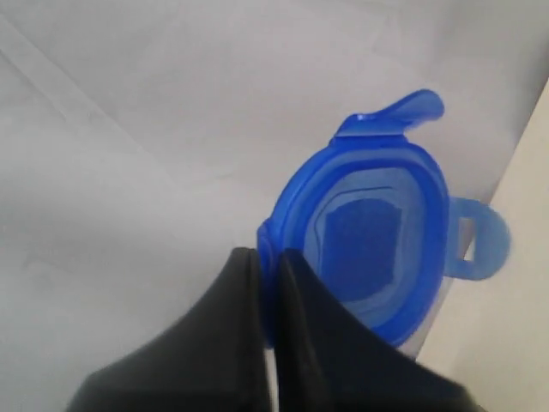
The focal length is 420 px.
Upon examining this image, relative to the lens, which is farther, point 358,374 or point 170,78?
point 170,78

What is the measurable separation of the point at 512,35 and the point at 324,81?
0.651ft

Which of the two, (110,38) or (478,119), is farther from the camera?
(478,119)

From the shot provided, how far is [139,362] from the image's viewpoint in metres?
0.061

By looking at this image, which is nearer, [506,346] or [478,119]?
[506,346]

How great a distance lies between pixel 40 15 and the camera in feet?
1.195

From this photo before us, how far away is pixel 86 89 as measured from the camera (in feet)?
1.241

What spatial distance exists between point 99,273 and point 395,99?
0.335m

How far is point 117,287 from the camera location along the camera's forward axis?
1.346 ft

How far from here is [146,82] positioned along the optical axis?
0.386 meters

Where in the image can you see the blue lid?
[377, 245]

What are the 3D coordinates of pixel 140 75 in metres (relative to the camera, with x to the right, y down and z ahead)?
(-0.120, -0.100, 0.384)

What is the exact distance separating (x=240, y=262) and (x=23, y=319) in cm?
38.1

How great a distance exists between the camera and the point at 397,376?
6.1cm

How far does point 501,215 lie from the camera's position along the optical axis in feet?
1.451

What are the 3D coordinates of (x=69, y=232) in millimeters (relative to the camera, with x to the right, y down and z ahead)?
(-188, 42, 393)

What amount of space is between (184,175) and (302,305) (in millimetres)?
332

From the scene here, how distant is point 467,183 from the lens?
45.1cm
